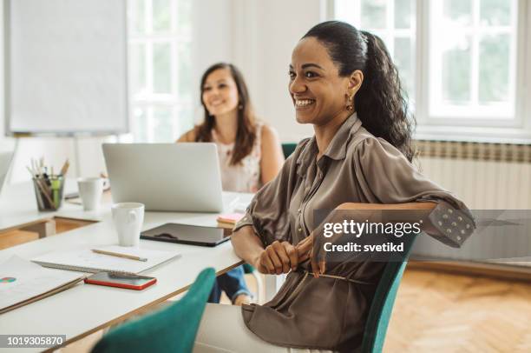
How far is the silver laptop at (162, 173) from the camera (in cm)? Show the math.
Opposite edges: (108, 178), (220, 178)
Real size ≈ 36.7 cm
Apparent size = 220 - 108 = 112 px
Focal length ≈ 640 px
Depth = focal length * real size / apparent size = 640 * 36.7 / 112 = 209.7 cm
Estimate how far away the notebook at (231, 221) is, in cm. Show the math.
Opposite edges: (216, 218), (243, 216)
Real size ≈ 8.4 cm
Apparent size = sqrt((243 - 216)^2 + (218 - 216)^2) = 27 px
Depth = focal length * real size / apparent size = 640 * 8.4 / 27 = 199.1 cm
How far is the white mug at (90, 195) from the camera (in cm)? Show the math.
Opposite edges: (90, 177), (90, 211)
Real size ≈ 11.7 cm
Apparent size = 211 - 177 = 34 px
Depth = focal length * real size / apparent size = 640 * 11.7 / 34 = 220.2 cm
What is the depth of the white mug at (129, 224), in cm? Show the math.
Opposite edges: (127, 202), (127, 246)
Real size ≈ 11.6 cm
Apparent size = 246 - 202 = 44 px
Depth = focal length * real size / apparent size = 640 * 11.6 / 44 = 168.7 cm
